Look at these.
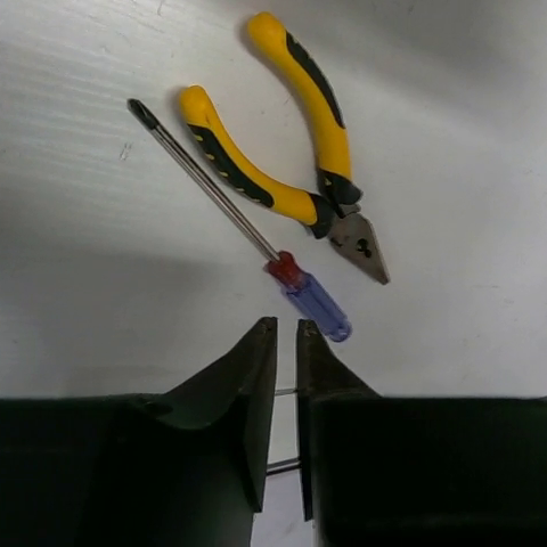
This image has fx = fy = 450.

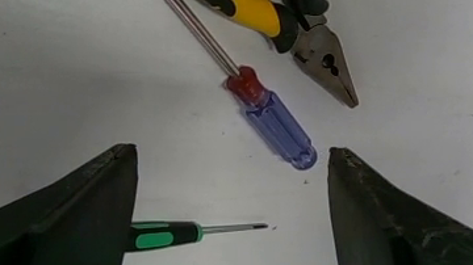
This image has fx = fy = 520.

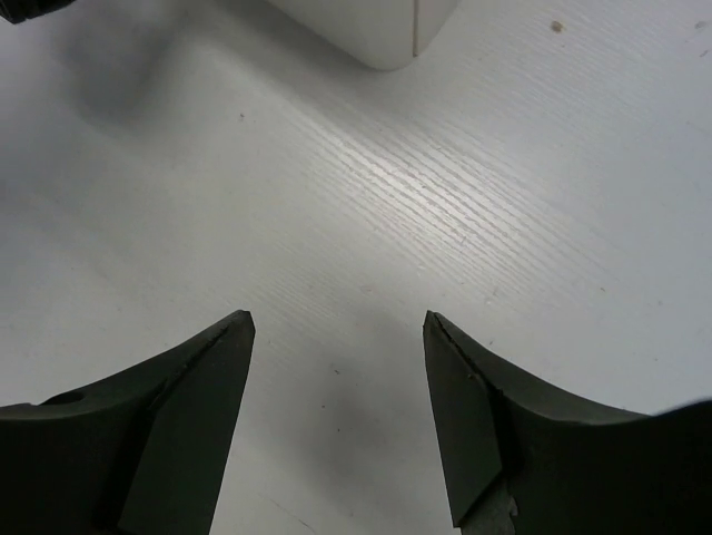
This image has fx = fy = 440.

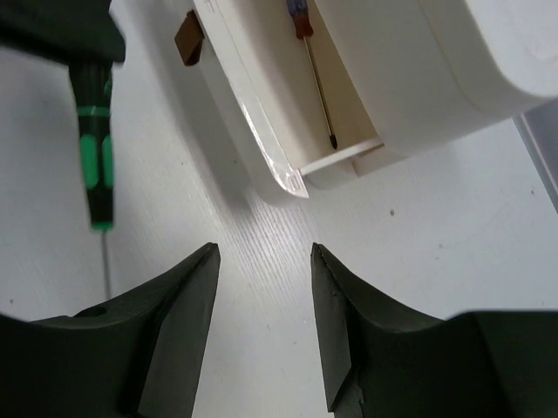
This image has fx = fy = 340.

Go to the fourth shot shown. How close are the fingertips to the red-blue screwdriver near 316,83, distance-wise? 0.192 m
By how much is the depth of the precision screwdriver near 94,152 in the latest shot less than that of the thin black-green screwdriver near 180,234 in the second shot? 0.124 m
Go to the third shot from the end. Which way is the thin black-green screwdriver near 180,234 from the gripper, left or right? left
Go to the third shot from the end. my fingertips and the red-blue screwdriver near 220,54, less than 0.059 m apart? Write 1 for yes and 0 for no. 0
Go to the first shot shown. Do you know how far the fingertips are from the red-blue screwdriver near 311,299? 0.093 m
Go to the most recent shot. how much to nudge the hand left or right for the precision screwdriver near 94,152 0.071 m left
